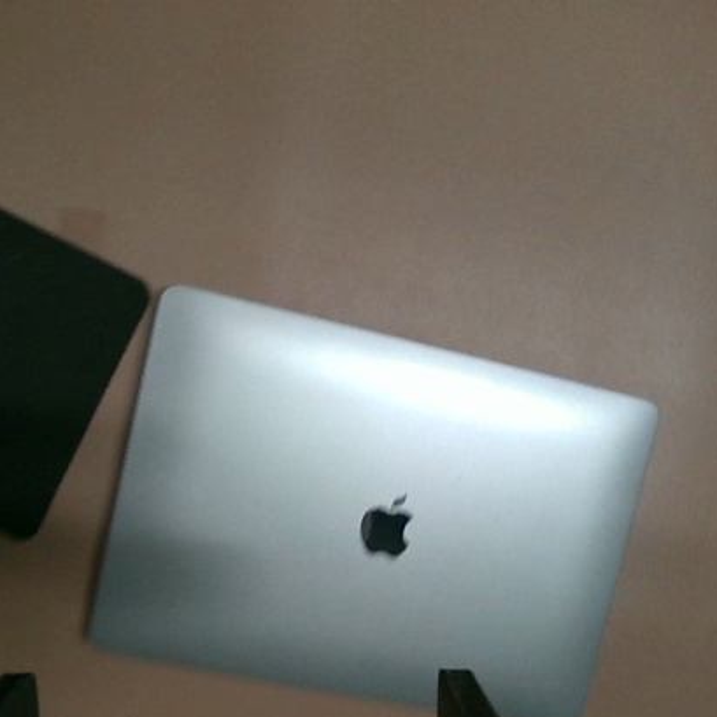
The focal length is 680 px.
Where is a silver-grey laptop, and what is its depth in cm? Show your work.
Pixel: (362, 512)
Edges: (125, 463), (617, 573)
Size in the image = √((617 - 125)² + (573 - 463)²) = 504 px
Real size ≈ 30.4 cm
Depth = focal length · real size / size in the image = 680 · 30.4 / 504 = 41.0 cm
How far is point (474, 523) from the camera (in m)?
0.40
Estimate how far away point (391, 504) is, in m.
0.40
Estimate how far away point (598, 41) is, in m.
0.39
